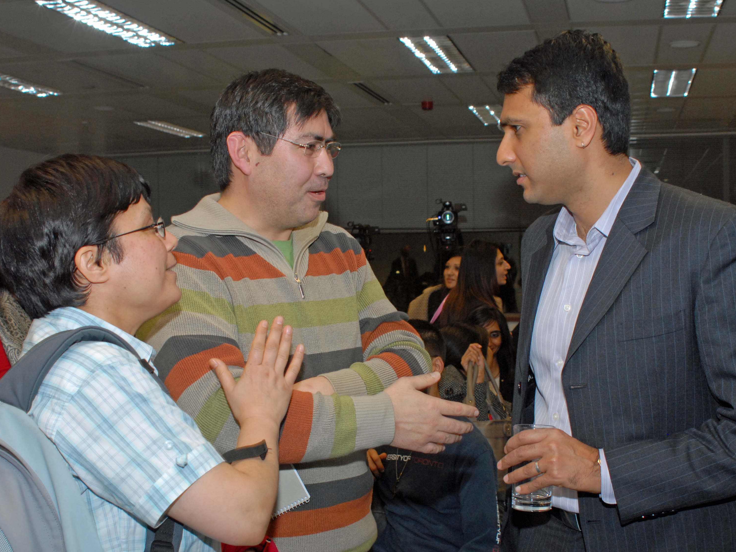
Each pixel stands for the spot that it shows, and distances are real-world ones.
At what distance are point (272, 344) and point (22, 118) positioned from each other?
6993 millimetres

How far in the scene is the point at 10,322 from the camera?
2.37 metres

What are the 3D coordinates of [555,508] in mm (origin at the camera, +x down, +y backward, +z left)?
(524, -1360, -424)

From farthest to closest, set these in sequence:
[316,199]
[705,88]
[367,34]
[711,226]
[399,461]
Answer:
[705,88]
[367,34]
[399,461]
[316,199]
[711,226]

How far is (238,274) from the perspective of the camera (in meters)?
1.26

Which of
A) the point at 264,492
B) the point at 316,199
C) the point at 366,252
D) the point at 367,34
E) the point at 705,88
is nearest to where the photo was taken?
the point at 264,492

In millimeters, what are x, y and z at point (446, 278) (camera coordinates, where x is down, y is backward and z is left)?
(23, -5053, -660)

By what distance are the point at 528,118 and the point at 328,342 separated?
70cm

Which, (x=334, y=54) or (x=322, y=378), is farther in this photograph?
(x=334, y=54)

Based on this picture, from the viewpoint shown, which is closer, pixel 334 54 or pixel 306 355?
pixel 306 355

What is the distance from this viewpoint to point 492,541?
75.8 inches

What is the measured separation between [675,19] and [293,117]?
369 cm

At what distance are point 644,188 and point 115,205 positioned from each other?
106 cm

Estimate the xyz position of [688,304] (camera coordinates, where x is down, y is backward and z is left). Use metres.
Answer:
(0.05, -1.13, -0.60)

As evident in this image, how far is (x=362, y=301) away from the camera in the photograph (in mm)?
1484

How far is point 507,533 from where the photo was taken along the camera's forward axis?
1567 millimetres

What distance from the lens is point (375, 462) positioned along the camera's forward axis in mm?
2184

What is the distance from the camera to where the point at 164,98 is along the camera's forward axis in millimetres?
6031

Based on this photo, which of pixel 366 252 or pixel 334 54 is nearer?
pixel 334 54

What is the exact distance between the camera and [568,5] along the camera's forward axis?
380cm

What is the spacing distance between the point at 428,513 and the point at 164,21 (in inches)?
141

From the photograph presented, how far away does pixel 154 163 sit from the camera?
9223mm

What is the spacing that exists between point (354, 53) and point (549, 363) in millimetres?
3932
